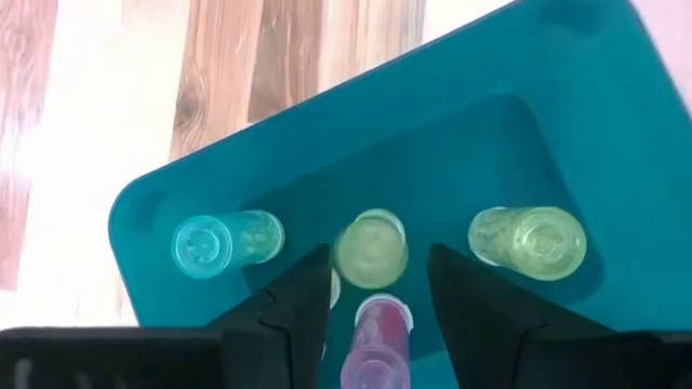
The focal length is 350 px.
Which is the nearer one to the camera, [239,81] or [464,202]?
[464,202]

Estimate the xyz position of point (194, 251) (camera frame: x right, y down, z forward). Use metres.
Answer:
(-0.051, 0.018, 0.117)

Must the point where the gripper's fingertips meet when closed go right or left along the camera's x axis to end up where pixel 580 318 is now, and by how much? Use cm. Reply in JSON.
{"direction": "right", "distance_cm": 3.2}

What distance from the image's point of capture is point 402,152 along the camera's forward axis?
16.7cm

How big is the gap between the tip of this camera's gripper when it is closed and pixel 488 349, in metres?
0.044

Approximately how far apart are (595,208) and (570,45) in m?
0.071

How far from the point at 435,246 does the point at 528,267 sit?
0.089ft

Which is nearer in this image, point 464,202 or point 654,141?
point 654,141

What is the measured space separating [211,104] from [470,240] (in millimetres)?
150

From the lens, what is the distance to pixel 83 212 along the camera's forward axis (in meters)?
0.200

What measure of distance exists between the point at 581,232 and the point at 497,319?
5.1 centimetres

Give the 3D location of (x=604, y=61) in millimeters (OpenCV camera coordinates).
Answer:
(84, -44, 113)

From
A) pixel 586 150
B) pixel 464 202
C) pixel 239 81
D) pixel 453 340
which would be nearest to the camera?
pixel 453 340

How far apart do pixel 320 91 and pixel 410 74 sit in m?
0.075

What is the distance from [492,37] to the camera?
112mm

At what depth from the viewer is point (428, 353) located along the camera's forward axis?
0.163 meters

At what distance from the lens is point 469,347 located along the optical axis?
0.258ft

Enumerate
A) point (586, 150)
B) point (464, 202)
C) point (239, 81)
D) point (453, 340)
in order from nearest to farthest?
point (453, 340) < point (586, 150) < point (464, 202) < point (239, 81)

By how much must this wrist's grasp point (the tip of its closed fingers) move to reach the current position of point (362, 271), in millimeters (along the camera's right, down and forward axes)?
(-6, 7, 7)

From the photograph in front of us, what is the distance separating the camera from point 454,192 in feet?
0.537

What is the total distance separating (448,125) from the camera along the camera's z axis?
0.540 feet

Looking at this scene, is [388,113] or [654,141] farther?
[388,113]

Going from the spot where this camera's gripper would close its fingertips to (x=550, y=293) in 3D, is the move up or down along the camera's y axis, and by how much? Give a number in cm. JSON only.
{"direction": "down", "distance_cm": 2.5}

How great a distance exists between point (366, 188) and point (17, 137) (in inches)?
8.38

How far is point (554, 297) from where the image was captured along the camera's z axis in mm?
156

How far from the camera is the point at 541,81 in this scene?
0.149 meters

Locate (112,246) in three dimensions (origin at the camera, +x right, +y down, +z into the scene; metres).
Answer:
(-0.080, 0.017, 0.118)
